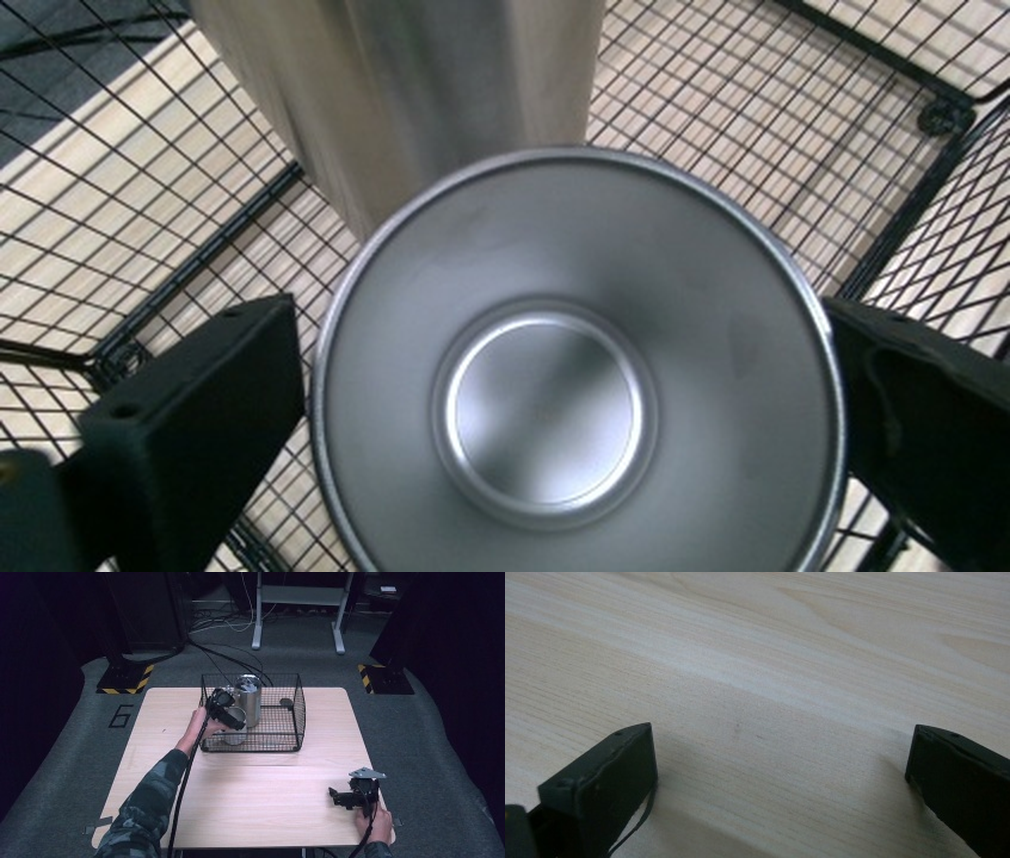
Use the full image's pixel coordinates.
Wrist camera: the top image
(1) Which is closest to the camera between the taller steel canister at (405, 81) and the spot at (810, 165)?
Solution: Closer: the taller steel canister at (405, 81)
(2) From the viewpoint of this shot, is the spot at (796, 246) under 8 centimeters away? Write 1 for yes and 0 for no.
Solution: 0
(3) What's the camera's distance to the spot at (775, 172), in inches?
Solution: Roughly 8.4 inches from the viewpoint.
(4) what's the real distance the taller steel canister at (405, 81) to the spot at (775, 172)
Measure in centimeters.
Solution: I'd say 18.0 centimeters.
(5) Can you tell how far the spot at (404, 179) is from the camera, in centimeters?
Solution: The camera is 10.4 centimeters from the spot at (404, 179).
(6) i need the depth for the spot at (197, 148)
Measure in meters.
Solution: Maybe 0.193 meters.
